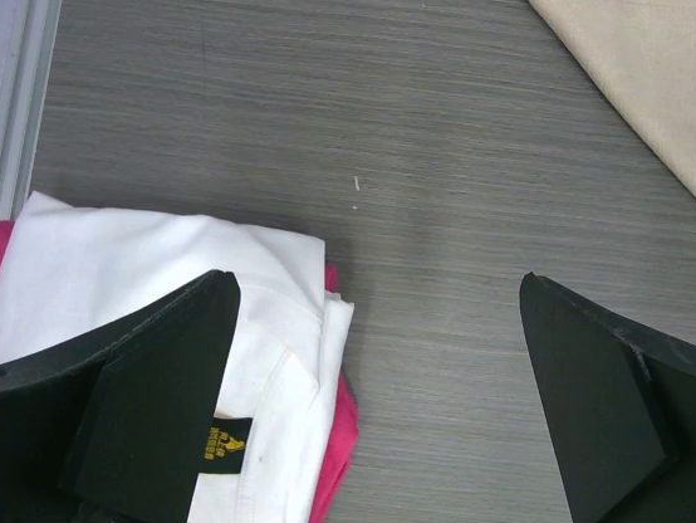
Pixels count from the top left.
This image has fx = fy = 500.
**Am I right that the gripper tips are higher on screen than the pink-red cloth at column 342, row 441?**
Yes.

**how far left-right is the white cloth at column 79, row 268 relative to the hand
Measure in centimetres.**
Left by 19.2 centimeters.

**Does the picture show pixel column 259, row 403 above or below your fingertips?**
Below.

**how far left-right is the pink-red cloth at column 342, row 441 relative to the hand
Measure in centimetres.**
Left by 2.8 centimeters.

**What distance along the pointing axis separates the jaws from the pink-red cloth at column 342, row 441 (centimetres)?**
1.6 centimeters.

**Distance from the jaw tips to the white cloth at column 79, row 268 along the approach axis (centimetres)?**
9.7 centimeters.

